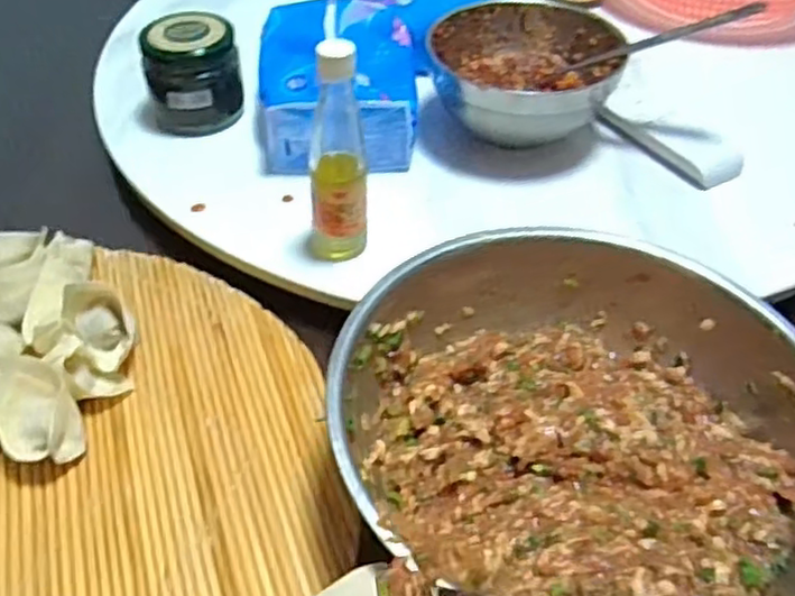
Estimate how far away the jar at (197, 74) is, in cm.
57.7
